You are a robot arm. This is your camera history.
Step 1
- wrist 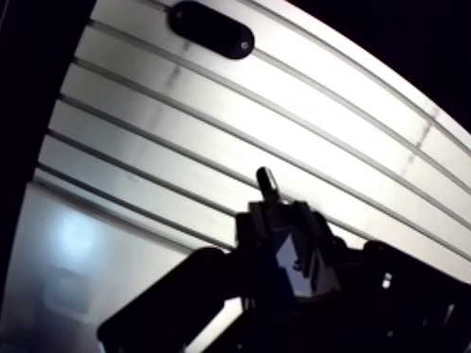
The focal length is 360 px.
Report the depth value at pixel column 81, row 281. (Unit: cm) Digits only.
48.3

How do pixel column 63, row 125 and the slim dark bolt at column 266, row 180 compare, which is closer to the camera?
slim dark bolt at column 266, row 180

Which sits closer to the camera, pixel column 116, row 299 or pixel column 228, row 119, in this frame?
pixel column 228, row 119

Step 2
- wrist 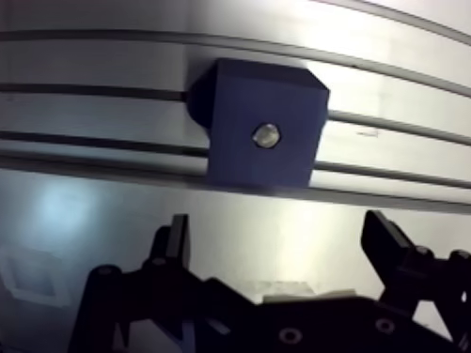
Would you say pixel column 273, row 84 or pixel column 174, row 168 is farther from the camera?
pixel column 174, row 168

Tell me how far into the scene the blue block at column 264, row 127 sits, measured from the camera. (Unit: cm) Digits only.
23.3

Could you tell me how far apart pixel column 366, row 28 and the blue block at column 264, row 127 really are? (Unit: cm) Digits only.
13.3

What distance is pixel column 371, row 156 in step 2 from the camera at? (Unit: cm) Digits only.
32.3

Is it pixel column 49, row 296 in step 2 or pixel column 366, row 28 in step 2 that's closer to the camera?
pixel column 366, row 28 in step 2

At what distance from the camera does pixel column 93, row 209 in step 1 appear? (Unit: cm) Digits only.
45.4

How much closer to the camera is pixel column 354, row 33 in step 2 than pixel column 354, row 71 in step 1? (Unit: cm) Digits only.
15.9

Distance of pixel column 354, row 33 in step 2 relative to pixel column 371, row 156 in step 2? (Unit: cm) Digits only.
11.6

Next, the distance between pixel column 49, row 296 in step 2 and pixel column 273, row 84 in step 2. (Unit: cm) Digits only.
37.1

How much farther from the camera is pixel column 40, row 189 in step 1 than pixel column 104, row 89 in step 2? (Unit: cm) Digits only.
13.8

